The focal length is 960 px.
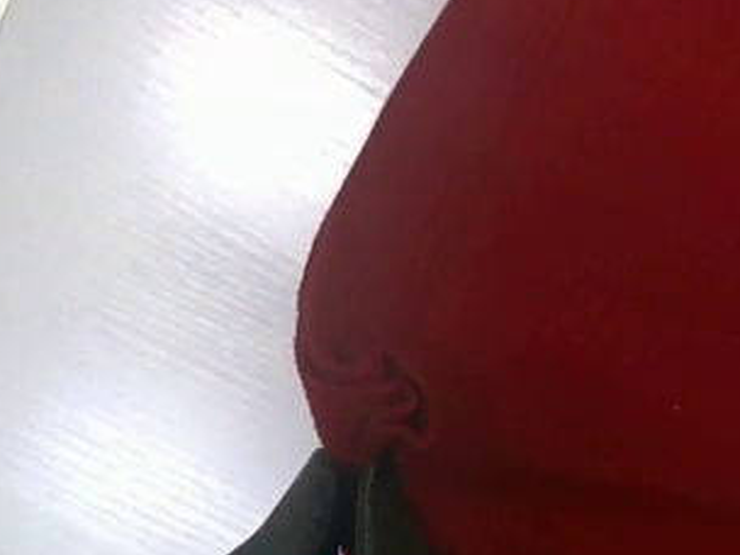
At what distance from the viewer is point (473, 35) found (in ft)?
0.791

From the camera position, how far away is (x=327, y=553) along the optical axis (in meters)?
0.099

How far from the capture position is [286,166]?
0.284 meters

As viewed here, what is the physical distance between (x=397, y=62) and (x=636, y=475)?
0.133 meters

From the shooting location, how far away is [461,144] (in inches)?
9.48

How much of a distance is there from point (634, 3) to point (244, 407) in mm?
159

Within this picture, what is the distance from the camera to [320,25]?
0.913 feet

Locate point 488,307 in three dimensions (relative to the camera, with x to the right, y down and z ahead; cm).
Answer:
(3.0, 0.8, 24.1)

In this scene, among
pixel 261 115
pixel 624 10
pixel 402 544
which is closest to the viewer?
pixel 402 544

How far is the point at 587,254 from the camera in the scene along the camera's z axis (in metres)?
0.243

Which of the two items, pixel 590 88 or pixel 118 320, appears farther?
pixel 118 320

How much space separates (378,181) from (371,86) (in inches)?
1.92

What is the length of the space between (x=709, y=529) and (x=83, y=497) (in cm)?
19.0

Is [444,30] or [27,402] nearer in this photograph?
[444,30]

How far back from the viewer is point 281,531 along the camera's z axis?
10.6 cm

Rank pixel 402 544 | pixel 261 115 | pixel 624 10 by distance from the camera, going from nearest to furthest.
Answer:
1. pixel 402 544
2. pixel 624 10
3. pixel 261 115

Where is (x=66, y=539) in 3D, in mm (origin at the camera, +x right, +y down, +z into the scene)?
(-98, 85, 305)

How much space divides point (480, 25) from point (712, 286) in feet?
0.288

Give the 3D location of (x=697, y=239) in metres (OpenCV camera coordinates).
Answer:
(0.083, -0.009, 0.242)

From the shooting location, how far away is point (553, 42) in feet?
0.785

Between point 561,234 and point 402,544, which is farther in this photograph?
point 561,234

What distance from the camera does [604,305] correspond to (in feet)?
0.801

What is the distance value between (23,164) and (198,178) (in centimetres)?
5.3
